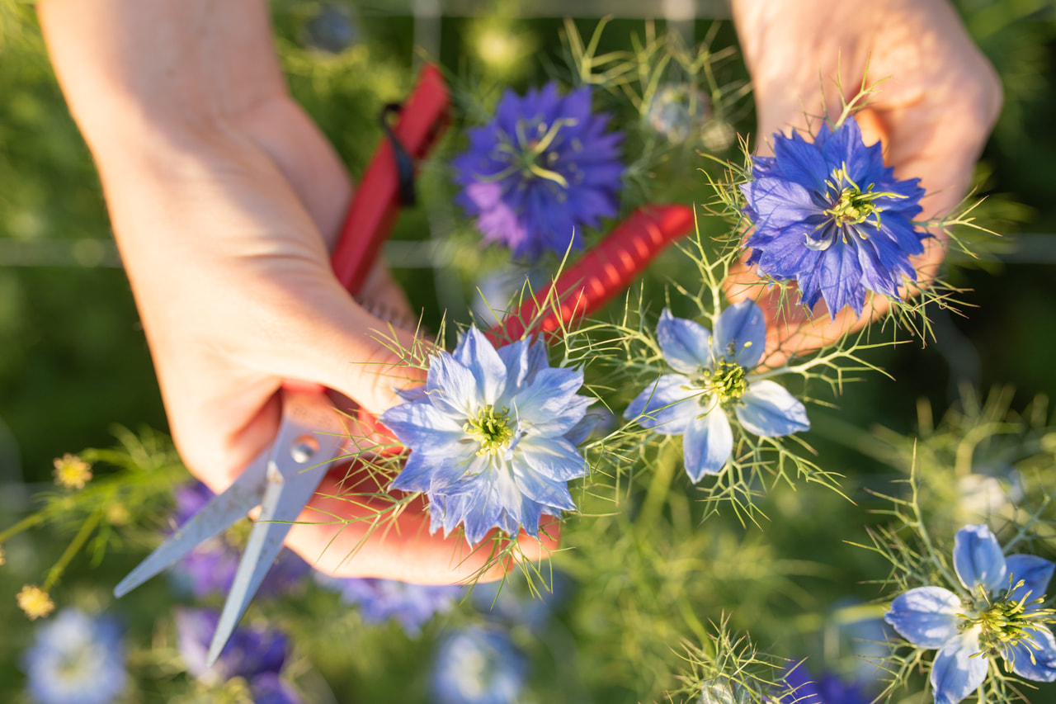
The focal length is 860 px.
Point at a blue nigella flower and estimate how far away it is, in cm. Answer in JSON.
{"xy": [493, 436], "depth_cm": 17.8}
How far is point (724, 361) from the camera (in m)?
0.194
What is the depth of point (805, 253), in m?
0.174
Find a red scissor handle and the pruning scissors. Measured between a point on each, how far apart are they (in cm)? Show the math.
Red scissor handle: pixel (385, 180), depth ≈ 26.3 cm
Pruning scissors: pixel (313, 403), depth ≈ 22.4 cm
Offset in the image plane ≈ 6.7 cm
Depth offset = 26.3 − 22.4 = 3.9 cm
Distance = √(offset in the image plane² + depth offset²) = √(6.7² + 3.9²) = 7.8 cm
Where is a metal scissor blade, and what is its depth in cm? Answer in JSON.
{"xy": [280, 501], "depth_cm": 21.4}
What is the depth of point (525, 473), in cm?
17.6
